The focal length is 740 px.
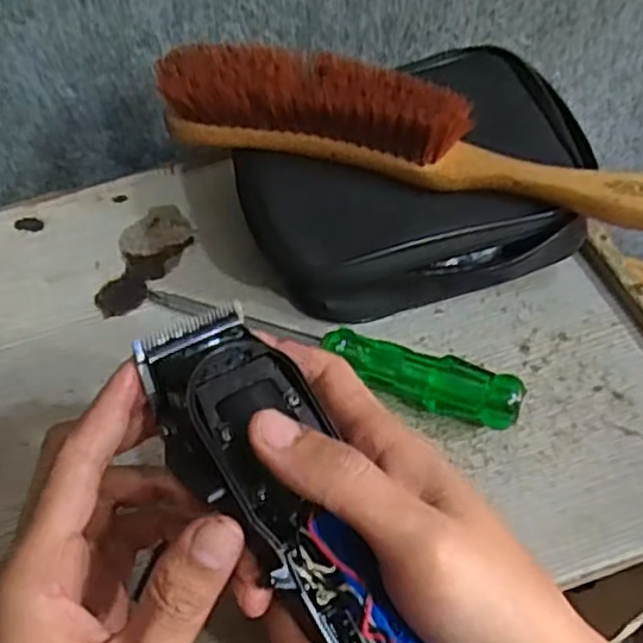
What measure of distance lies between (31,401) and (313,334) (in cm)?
14.2

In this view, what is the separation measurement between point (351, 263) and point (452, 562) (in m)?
0.170

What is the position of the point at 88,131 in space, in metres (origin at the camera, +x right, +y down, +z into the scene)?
(-0.141, -0.114, 0.457)

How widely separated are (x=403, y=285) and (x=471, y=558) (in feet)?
0.550

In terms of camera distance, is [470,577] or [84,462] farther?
[84,462]

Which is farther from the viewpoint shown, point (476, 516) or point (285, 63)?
point (285, 63)

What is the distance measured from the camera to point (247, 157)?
1.273 feet

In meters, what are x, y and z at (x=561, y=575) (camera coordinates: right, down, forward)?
(0.099, 0.105, 0.303)

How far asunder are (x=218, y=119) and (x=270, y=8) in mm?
110

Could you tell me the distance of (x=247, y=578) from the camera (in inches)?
9.46

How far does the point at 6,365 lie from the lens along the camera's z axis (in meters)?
0.367

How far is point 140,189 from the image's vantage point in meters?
0.442

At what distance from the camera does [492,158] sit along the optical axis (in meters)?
0.362

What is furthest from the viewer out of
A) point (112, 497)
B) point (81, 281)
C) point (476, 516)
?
point (81, 281)

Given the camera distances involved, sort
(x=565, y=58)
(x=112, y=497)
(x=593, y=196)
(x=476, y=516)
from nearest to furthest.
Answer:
(x=476, y=516), (x=112, y=497), (x=593, y=196), (x=565, y=58)

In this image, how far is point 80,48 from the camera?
42.0cm

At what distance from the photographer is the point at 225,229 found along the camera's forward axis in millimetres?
423

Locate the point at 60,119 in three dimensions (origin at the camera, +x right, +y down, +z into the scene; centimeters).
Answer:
(-15.4, -11.7, 44.4)

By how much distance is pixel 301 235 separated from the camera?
13.90 inches

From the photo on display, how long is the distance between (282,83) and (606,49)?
1.020 ft

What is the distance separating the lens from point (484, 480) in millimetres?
331

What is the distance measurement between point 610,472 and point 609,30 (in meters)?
0.359

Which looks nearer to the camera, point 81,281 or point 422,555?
point 422,555
